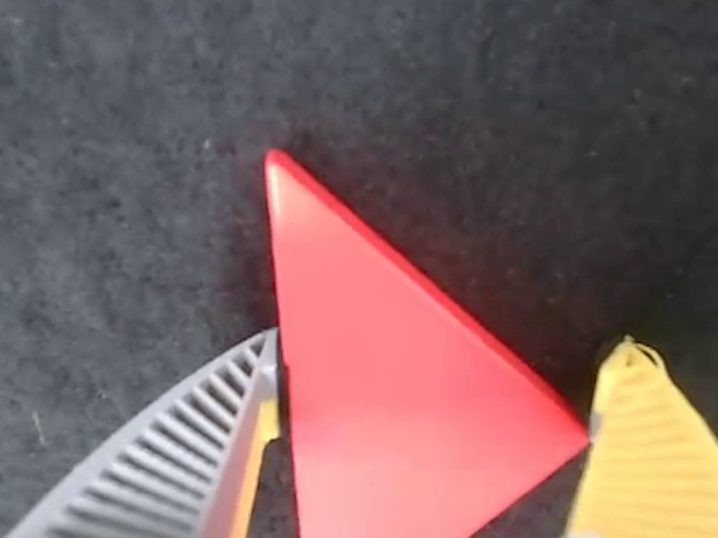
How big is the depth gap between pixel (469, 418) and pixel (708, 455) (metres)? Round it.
0.03 m

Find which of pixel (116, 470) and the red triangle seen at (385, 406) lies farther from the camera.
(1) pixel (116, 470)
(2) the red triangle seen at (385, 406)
(2)

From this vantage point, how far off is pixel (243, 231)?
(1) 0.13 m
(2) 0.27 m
(1)

